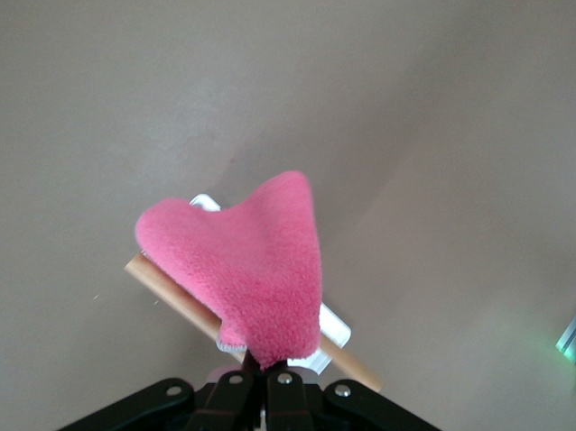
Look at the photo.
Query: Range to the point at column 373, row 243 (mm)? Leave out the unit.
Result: 414
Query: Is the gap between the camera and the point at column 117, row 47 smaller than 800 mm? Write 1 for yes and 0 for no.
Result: 1
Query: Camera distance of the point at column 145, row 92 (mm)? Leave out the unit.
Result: 345
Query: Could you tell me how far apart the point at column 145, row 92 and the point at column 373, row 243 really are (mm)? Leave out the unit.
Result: 294
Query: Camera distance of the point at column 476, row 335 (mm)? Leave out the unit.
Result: 459
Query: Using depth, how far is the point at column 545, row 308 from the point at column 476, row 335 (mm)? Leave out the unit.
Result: 125
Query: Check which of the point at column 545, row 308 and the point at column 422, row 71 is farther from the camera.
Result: point at column 545, row 308
